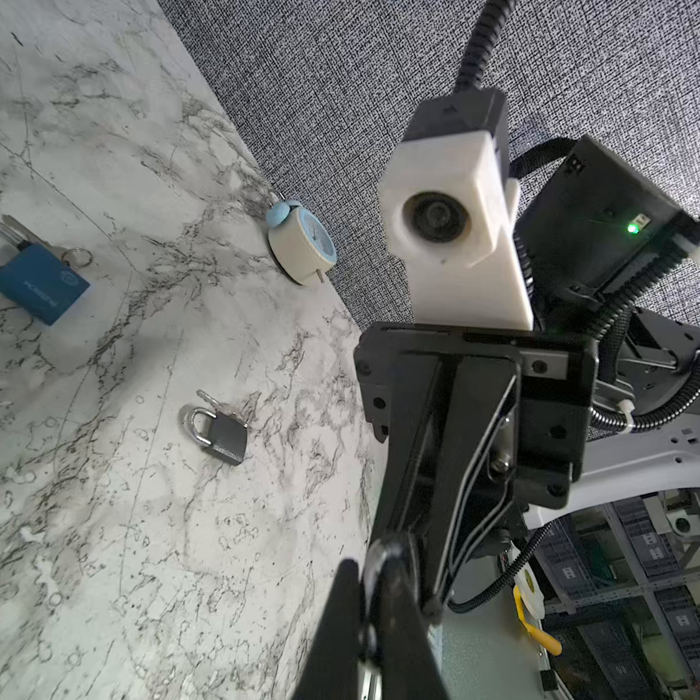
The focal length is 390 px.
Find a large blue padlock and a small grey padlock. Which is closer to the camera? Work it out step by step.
Large blue padlock: at (37, 280), depth ≈ 22.1 cm
Small grey padlock: at (227, 438), depth ≈ 29.6 cm
Depths: 22.1 < 29.6
Closer: large blue padlock
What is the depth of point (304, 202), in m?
0.649
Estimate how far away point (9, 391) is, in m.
0.201
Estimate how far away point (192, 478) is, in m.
0.270
